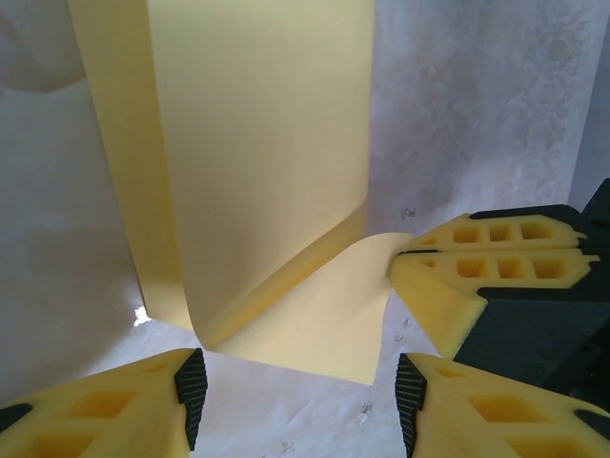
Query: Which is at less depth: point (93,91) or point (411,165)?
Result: It's point (93,91).
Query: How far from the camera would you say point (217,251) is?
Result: About 11.1 centimetres from the camera.
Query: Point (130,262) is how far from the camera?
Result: That's 9.7 centimetres.
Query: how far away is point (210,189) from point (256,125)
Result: Approximately 2.5 centimetres.
